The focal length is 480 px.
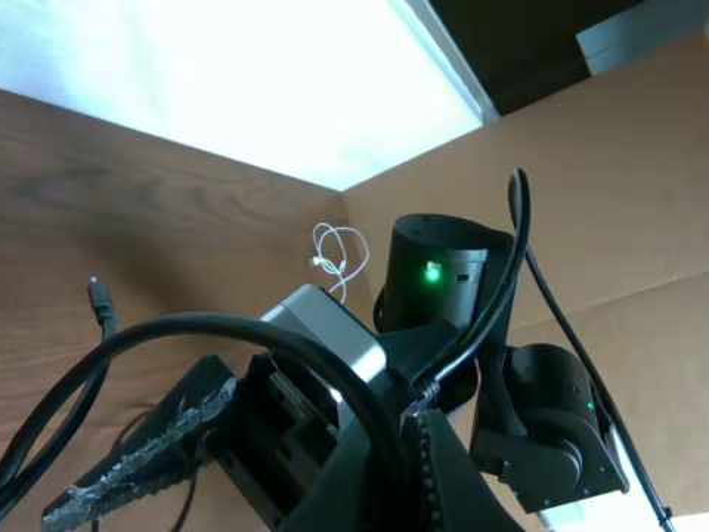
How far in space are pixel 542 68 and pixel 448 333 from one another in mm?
836

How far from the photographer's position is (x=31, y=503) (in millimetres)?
405

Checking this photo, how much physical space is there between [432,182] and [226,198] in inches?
17.59

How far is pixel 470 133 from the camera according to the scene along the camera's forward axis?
0.970 meters

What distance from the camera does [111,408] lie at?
48.7cm

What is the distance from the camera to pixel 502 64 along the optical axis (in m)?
0.872

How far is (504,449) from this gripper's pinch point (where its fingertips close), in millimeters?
168

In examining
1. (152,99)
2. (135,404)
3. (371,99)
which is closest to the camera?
(135,404)

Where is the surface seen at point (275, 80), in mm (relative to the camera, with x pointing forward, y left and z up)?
(627, 100, 238)

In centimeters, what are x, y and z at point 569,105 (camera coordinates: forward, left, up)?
(87.7, -41.0, 30.6)

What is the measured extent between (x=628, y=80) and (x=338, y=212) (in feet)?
2.059

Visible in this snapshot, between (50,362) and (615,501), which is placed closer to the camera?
(615,501)

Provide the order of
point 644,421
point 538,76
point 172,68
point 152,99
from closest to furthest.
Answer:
point 172,68 → point 152,99 → point 644,421 → point 538,76

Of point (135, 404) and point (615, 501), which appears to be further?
point (135, 404)

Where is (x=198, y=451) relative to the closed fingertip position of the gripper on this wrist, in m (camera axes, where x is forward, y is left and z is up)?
(0.129, 0.078, -0.050)

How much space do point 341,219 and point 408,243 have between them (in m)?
0.856

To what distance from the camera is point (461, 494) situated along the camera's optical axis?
61 mm

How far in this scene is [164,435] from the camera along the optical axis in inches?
7.67

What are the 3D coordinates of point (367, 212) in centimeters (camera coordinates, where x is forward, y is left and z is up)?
(108.6, -3.1, 12.2)

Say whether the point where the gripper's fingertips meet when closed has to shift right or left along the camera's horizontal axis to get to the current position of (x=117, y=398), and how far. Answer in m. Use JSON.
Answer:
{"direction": "left", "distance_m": 0.241}

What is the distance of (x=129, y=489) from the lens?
201 mm

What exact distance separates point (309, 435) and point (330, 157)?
773mm

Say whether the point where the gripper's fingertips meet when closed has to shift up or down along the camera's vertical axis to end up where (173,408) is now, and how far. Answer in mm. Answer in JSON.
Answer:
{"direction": "down", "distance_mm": 24}

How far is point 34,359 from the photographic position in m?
0.443

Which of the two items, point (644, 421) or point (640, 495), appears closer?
point (640, 495)

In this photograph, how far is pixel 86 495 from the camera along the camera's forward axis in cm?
18.1

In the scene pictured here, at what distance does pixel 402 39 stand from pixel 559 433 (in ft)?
1.778
